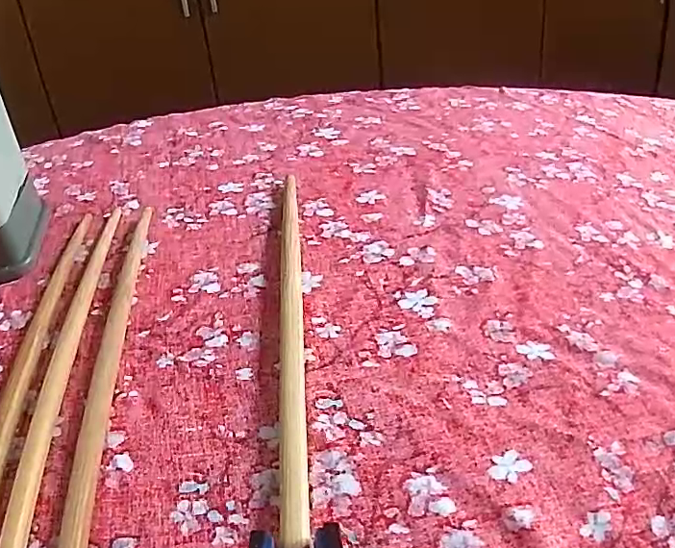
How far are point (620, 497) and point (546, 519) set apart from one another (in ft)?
0.070

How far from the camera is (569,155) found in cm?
26.9

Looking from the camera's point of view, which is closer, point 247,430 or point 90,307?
point 247,430

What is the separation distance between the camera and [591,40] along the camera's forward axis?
1.352 metres

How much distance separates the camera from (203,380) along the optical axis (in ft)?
0.539

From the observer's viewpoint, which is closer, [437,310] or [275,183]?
[437,310]

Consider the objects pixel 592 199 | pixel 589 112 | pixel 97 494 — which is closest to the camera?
pixel 97 494

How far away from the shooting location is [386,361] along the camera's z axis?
166 mm

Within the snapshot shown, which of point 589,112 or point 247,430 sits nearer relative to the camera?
point 247,430

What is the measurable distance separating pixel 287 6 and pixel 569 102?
1034 mm

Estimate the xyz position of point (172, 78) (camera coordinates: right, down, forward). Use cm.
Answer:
(-35.6, -45.4, 125.7)

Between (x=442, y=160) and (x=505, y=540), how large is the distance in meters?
0.180

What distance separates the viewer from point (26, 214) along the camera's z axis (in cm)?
22.3

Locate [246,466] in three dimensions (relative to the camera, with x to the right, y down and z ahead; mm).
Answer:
(-22, 47, 140)

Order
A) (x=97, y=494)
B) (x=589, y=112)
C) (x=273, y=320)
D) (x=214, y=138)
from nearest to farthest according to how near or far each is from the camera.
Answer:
(x=97, y=494), (x=273, y=320), (x=214, y=138), (x=589, y=112)

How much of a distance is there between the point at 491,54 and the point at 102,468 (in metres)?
1.422

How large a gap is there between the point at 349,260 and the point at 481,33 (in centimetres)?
129.8

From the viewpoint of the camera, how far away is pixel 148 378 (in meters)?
0.166

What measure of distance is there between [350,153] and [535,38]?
50.91 inches

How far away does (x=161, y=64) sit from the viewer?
4.032ft

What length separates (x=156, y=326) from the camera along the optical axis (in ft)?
0.604

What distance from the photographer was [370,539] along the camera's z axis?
12.3 centimetres

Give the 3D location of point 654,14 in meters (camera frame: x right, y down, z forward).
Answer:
(0.829, -0.728, 1.308)
